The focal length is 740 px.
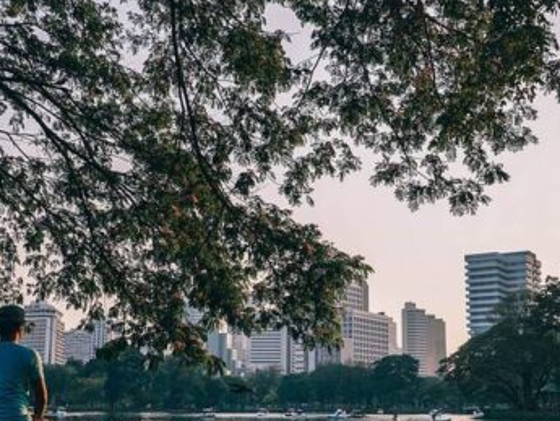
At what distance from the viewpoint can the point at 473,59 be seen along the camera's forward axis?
25.9ft

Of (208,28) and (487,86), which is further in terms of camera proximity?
(208,28)

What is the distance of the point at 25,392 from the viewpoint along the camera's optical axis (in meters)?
6.61

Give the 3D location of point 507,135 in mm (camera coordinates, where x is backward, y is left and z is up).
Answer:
(-8492, -2627, 856)

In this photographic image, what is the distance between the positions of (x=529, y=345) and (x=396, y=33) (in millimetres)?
67485

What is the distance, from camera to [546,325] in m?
68.0

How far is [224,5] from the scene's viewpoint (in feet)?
30.5

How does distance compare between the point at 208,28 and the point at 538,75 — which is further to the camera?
the point at 208,28

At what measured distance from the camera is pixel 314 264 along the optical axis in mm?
8213

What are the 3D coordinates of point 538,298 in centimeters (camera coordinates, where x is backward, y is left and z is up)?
(-6856, -2442, -830)

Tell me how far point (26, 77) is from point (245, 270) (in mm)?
3930

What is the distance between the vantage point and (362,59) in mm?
8330

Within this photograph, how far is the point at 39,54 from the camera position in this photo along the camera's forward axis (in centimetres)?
993

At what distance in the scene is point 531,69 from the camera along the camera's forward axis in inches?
287

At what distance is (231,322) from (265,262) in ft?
2.63

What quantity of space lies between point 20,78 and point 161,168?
204 cm

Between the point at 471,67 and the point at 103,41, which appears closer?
the point at 471,67

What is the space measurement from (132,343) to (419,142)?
13.7ft

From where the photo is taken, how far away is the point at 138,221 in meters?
9.33

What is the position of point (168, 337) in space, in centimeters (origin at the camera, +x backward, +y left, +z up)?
(-857, 130, -148)

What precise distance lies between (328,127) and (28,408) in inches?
188
